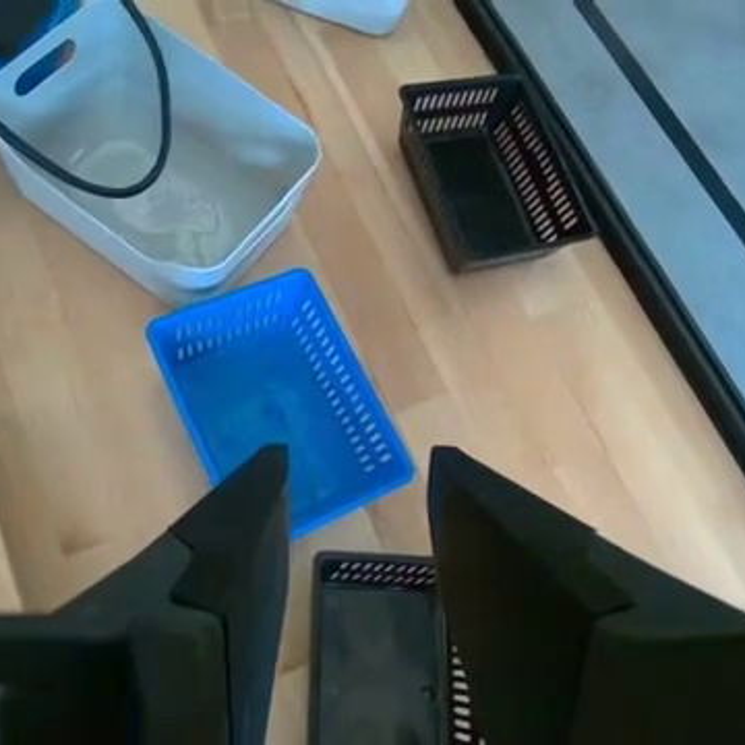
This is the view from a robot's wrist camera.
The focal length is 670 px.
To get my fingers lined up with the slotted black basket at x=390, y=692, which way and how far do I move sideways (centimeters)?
4.8 cm to the right

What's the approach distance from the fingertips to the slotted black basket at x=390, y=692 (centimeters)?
21.3 cm

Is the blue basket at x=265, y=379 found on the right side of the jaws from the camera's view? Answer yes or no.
no

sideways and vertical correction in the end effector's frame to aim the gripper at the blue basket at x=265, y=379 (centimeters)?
3.0 cm to the left / 11.2 cm down

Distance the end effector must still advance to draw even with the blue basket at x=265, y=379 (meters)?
0.334 m

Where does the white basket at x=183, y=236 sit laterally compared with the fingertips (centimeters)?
9.1 cm to the left

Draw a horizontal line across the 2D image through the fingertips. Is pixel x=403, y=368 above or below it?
above

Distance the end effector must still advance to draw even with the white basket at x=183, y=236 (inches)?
15.5 in

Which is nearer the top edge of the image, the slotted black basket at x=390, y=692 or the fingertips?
the fingertips

